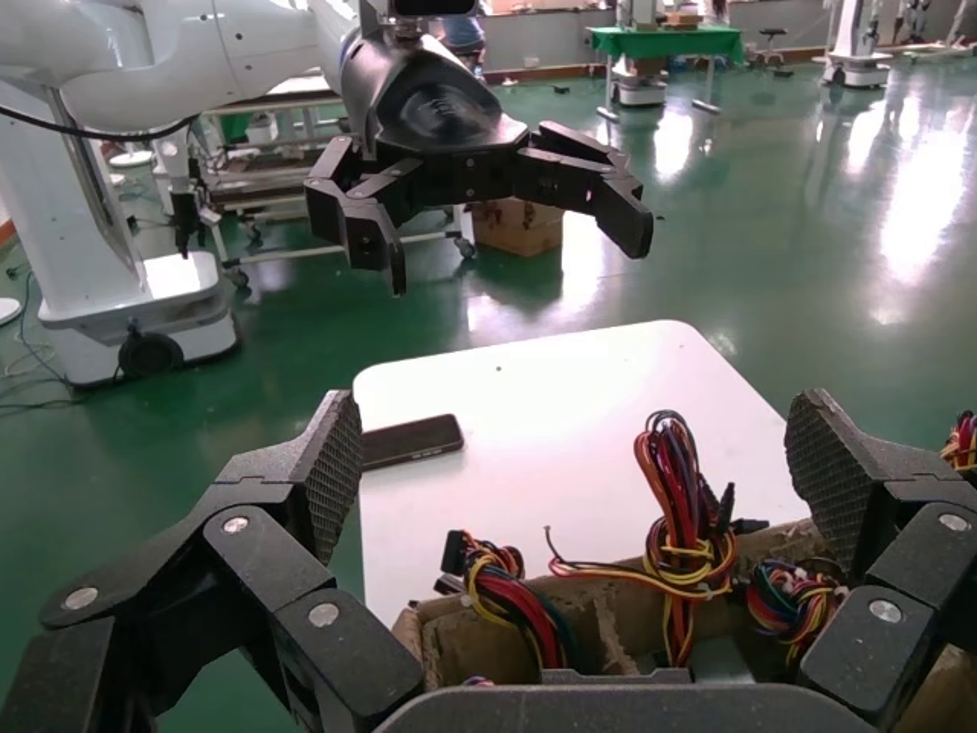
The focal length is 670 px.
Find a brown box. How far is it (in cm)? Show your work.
Location: (515, 225)
Edge pixels: (473, 227), (561, 227)
Apparent size = 561 − 473 = 88 px
Real size ≈ 42.9 cm
Distance = focal length × real size ÷ apparent size = 670 × 42.9 ÷ 88 = 326.6 cm
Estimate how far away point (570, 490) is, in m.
0.825
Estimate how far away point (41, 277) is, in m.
1.999
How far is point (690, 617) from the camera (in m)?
0.379
